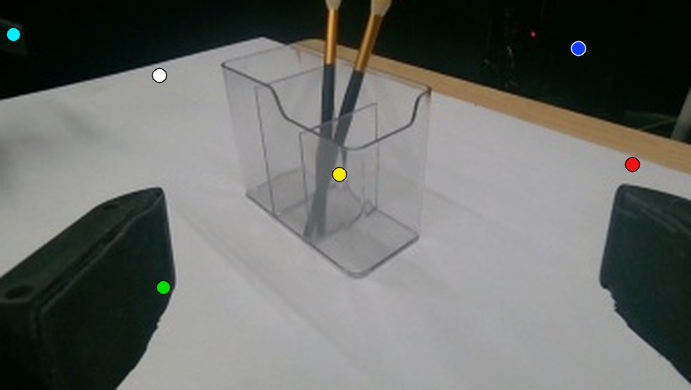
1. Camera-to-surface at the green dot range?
8.6 centimeters
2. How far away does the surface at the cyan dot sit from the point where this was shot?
36.4 centimeters
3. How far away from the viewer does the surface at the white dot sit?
57.3 centimeters
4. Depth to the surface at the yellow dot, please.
22.9 centimeters
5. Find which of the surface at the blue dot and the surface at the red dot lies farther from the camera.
The surface at the blue dot
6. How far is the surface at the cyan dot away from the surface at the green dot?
39.9 centimeters
